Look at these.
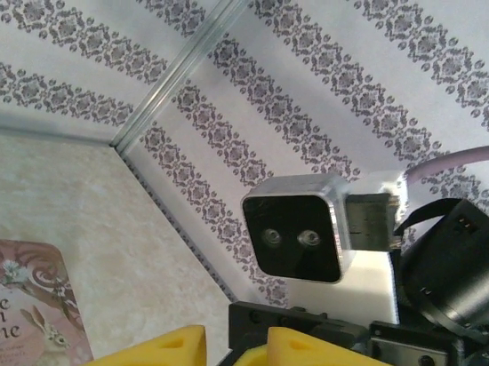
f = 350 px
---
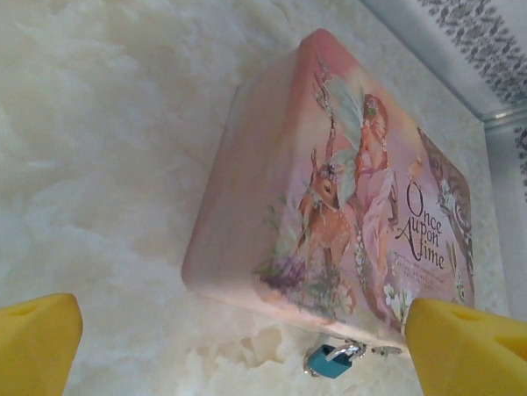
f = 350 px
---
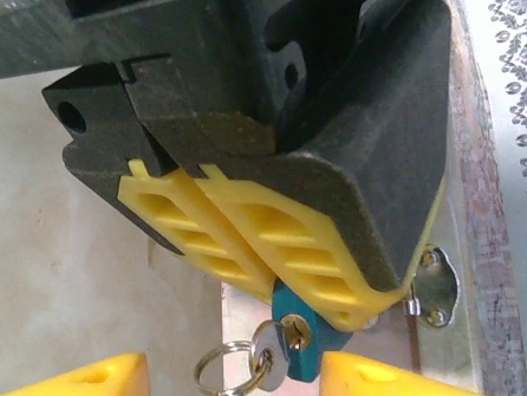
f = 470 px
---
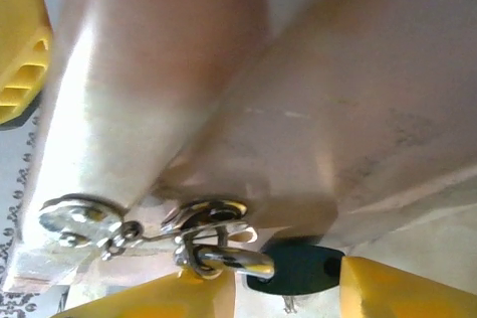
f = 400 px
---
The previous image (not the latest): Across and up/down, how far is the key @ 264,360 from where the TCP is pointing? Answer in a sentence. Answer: Move the gripper 0.6 centimetres right and 0.1 centimetres up.
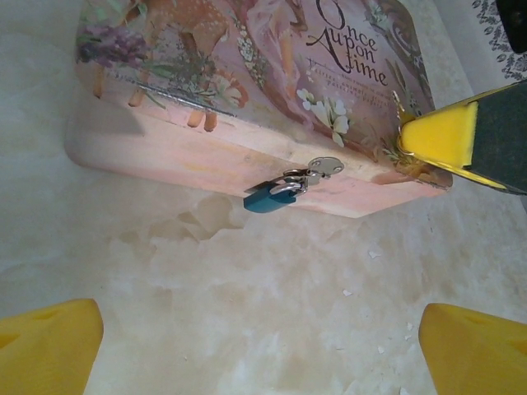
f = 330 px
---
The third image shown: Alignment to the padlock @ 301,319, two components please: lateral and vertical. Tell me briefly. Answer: 1.4 centimetres right and 0.5 centimetres up.
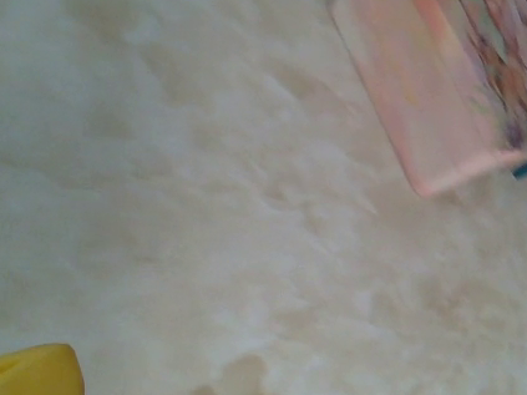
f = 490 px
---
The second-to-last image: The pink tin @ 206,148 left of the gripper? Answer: Yes.
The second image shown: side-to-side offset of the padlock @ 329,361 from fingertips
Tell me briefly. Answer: 6.4 centimetres right.
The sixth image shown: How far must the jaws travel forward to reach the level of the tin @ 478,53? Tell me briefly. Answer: Looks like 24.6 centimetres.
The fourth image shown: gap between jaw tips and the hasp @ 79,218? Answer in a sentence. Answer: That's about 5.0 centimetres.
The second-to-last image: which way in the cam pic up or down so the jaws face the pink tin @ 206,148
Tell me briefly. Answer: In the picture, up.
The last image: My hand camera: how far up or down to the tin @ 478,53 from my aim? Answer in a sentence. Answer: Jog 1.7 centimetres up.
